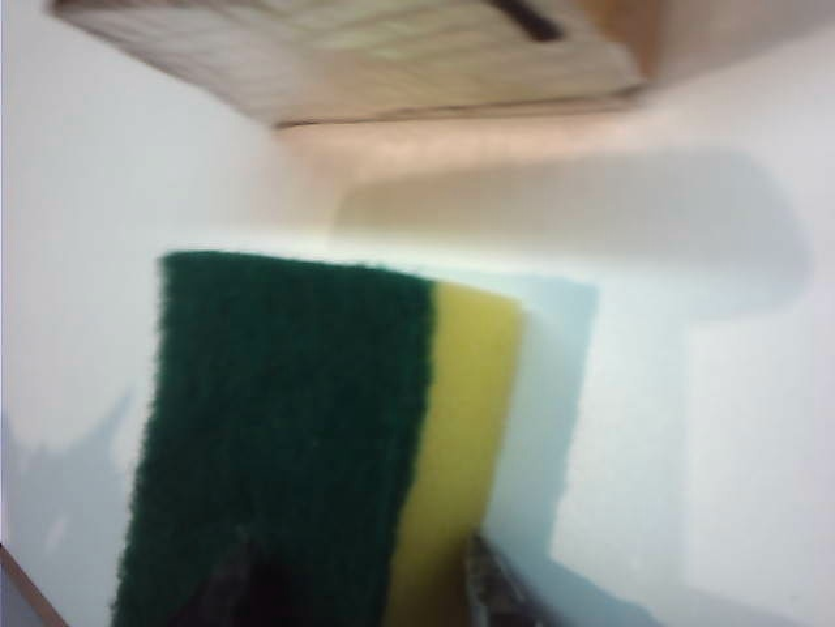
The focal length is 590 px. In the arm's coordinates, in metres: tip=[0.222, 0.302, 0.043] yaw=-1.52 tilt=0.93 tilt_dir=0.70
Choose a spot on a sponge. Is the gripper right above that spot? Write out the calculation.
Sponge: at (302, 444)
Where the gripper would land: (369, 542)
Error right in the picture ≈ -0.004 m
Error up in the picture ≈ 0.015 m
Picture right, in the arm's axes = (cos(yaw), sin(yaw)) = (cos(-1.52), sin(-1.52)) = (0.051, -0.999)
Picture up, in the arm's axes = (-sin(yaw), cos(yaw)) = (0.999, 0.051)
Move = error right * picture right + error up * picture up = -0.004 * (0.051, -0.999) + 0.015 * (0.999, 0.051) = (0.015, 0.005) m
Goal = tip + move = (0.222, 0.302) + (0.015, 0.005) = (0.237, 0.307) m
Distance to move = sqrt(0.015^2 + 0.005^2) = 0.016 m
Lined up (within 0.02 m)? 0.016 < 0.02, so yes
